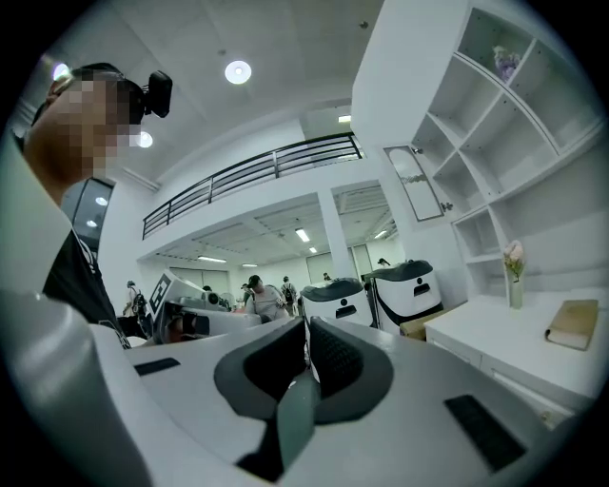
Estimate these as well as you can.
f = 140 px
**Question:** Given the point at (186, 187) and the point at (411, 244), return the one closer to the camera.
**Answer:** point at (411, 244)

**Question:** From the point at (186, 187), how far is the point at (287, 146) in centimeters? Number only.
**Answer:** 329

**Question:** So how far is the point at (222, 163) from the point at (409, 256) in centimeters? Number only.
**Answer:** 468

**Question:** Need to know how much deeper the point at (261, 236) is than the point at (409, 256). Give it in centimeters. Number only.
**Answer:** 241

